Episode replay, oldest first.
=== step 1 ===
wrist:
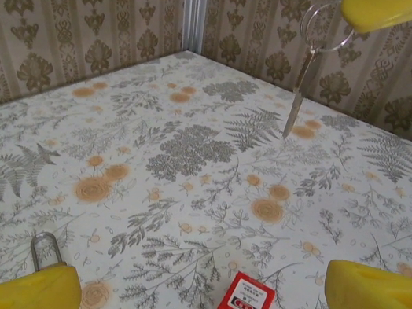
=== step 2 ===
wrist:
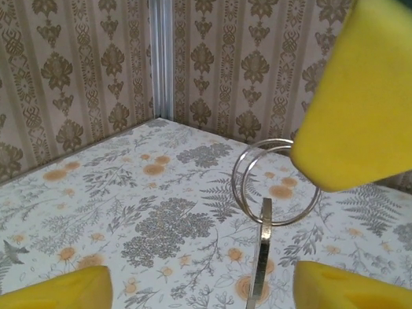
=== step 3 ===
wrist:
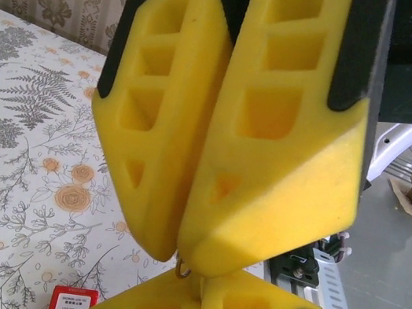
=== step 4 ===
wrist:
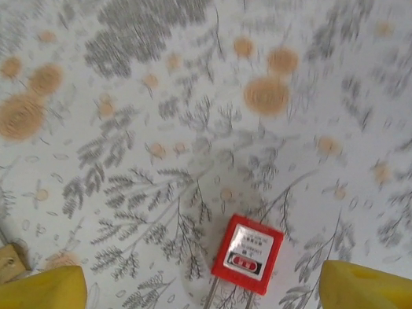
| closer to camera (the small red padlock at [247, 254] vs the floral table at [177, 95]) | the small red padlock |
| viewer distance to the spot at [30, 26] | 30.3 cm |
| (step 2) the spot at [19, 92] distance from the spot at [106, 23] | 23.8 cm |
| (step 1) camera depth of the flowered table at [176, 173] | 42.0 cm |
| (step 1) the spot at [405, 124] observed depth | 61.5 cm |
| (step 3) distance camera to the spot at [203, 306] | 6.5 cm |
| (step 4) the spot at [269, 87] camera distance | 27.9 cm |
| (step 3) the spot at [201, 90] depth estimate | 6.8 cm |
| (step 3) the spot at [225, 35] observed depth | 7.6 cm |
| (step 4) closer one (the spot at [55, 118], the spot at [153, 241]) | the spot at [153, 241] |
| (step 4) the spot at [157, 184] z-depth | 24.5 cm |
